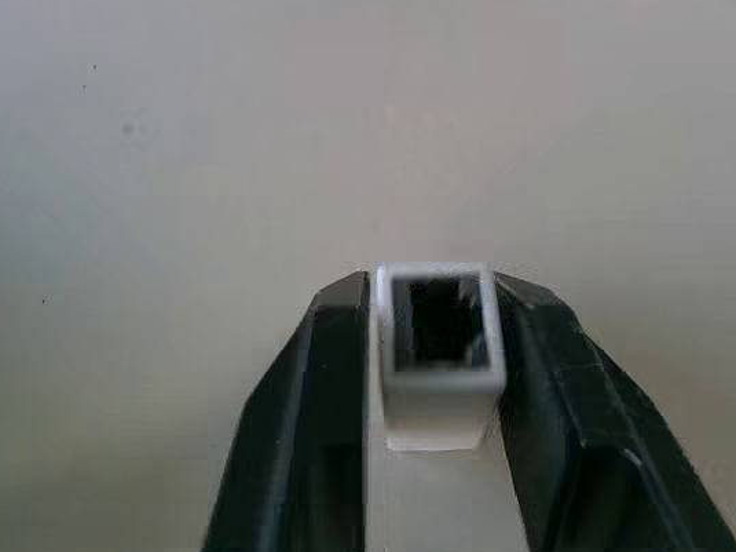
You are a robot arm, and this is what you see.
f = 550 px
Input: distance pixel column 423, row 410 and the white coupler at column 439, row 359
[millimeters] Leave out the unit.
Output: 9
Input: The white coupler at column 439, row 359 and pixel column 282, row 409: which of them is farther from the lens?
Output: white coupler at column 439, row 359
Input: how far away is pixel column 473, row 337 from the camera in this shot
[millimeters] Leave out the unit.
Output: 84
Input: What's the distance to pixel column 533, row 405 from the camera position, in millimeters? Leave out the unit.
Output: 70
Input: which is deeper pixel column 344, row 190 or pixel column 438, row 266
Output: pixel column 344, row 190
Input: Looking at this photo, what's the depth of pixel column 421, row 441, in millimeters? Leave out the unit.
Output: 94
